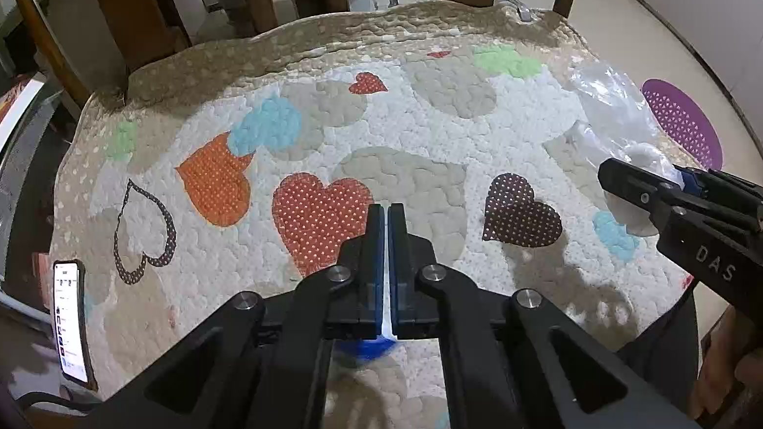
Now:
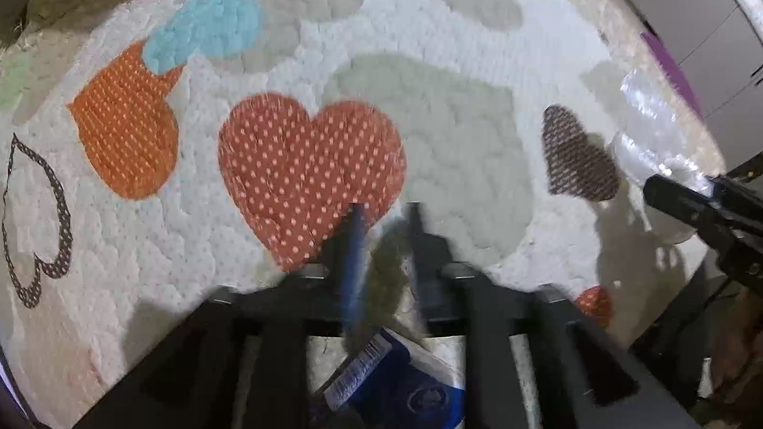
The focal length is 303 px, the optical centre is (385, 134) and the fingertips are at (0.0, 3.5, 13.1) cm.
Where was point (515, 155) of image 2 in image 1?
[457, 212]
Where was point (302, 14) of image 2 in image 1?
[326, 122]
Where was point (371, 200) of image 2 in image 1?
[352, 236]
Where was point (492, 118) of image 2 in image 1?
[444, 187]
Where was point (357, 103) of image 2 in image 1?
[351, 180]
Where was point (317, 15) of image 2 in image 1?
[335, 122]
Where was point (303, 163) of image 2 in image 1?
[317, 213]
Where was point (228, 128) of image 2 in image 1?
[278, 191]
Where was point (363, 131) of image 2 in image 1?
[352, 197]
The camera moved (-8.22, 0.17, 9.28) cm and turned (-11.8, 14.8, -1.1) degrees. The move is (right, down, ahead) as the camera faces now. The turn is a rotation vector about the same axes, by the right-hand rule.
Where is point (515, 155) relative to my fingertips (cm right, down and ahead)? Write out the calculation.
Same point in image 1: (457, 212)
Lens distortion: small
Without the rotation = (457, 212) rotated by (11.8, -14.8, 1.1) degrees = (375, 147)
Parallax in x = 375 - 515 = -140 px
Pixels from centre = 375 - 385 = -10 px
Depth = (focal length * move right - pixels from centre * move ahead) / parallax = (303 * (-8.22) - (-10) * 9.28) / (-140) = (-2490.66 - (-92.8)) / (-140) = -2397.86 / (-140) = 17.1 cm
Right of the camera: about 7.9 cm
Down from the camera: about 1.3 cm
Offset = (right, down, depth) - fingertips = (7.9, 1.3, 17.1) - (0.0, 3.5, 13.1) = (7.9, -2.2, 4.0) cm
Would the fingertips close on that exact spot? no
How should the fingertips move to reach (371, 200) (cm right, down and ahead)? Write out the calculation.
Same point in image 1: (352, 236)
Lens distortion: small
Without the rotation = (352, 236) rotated by (11.8, -14.8, 1.1) degrees = (271, 173)
Parallax in x = 271 - 371 = -100 px
Pixels from centre = 271 - 385 = -114 px
Depth = (focal length * move right - pixels from centre * move ahead) / parallax = (303 * (-8.22) - (-114) * 9.28) / (-100) = (-2490.66 - (-1057.92)) / (-100) = -1432.74 / (-100) = 14.3 cm
Right of the camera = (x - centre x) * depth / focal length = (371 - 385) * 14.3 / 303 = -0.7 cm
Down from the camera = (y - centre y) * depth / focal length = (200 - 134) * 14.3 / 303 = 3.1 cm
Offset = (right, down, depth) - fingertips = (-0.7, 3.1, 14.3) - (0.0, 3.5, 13.1) = (-0.7, -0.4, 1.2) cm
Would the fingertips close on that exact spot? maybe
